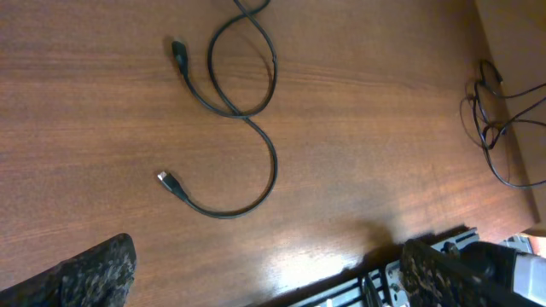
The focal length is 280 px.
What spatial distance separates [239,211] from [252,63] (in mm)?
230

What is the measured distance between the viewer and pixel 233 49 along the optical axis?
426mm

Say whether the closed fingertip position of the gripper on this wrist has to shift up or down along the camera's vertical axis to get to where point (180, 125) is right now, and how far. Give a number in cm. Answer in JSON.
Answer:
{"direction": "up", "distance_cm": 7.1}

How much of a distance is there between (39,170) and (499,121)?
1.02 metres

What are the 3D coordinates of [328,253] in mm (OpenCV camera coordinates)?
(85, 156, 433)

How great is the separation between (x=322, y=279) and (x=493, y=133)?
2.180ft

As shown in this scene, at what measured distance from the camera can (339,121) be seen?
0.50 m

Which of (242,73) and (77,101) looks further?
(242,73)

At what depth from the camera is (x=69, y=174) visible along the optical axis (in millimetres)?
301

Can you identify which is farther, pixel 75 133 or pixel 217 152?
pixel 217 152

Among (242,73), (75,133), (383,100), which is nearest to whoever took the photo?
(75,133)

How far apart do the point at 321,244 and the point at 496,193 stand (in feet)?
1.84

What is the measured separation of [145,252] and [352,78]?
0.45 metres

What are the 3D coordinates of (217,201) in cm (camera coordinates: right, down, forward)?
(-7.4, 6.4, 37.0)

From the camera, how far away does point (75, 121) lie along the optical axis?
31.3 cm

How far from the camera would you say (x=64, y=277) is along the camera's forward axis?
62 millimetres

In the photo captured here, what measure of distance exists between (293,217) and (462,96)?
1.960 feet

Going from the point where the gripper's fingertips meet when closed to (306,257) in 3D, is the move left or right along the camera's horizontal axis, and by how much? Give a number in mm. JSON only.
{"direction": "right", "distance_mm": 51}

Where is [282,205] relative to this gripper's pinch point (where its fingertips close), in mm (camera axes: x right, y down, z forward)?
(15, 44, 318)

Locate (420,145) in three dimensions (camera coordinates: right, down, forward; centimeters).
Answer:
(31.3, -1.9, 58.9)

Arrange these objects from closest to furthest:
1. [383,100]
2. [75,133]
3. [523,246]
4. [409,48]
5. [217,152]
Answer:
[75,133] → [217,152] → [383,100] → [409,48] → [523,246]

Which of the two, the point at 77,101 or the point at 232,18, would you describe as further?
the point at 232,18

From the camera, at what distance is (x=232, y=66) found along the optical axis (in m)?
0.42

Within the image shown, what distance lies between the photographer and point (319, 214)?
440mm

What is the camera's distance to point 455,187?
24.46 inches

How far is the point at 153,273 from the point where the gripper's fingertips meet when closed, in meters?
0.28

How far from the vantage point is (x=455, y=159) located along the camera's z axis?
2.100 ft
